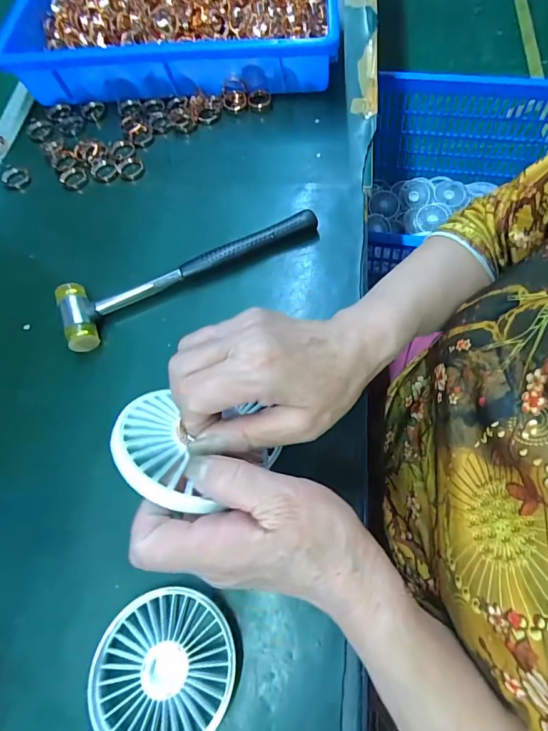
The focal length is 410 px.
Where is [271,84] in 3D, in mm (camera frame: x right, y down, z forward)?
(0, -311, 432)

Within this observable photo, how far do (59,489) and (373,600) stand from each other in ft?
0.86

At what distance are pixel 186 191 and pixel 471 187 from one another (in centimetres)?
97.4

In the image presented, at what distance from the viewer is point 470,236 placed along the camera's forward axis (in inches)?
11.81

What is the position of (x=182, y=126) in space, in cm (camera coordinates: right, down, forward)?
(-9.6, -26.1, 44.1)

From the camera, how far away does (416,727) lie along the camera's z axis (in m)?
0.22

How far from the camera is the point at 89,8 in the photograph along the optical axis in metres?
0.45

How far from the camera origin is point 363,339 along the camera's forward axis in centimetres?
24.3

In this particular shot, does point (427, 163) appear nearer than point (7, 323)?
No

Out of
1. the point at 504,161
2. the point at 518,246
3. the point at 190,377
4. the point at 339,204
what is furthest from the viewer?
the point at 504,161

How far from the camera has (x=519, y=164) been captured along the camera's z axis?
0.99 meters

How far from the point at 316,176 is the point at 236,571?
0.36m

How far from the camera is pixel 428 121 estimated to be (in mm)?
947

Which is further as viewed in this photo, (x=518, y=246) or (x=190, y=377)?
(x=518, y=246)

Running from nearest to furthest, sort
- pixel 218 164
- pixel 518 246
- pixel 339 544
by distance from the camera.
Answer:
pixel 339 544 → pixel 518 246 → pixel 218 164

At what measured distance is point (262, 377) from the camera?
0.684ft

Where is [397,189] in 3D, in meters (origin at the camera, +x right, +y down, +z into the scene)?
(0.354, -0.501, 1.083)

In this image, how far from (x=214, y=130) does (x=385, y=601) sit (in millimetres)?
465

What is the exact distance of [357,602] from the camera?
0.20 meters

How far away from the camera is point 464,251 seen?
0.981 ft

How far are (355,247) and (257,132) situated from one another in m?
0.19

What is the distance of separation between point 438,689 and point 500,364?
16.9cm

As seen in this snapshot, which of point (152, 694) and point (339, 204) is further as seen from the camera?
point (339, 204)
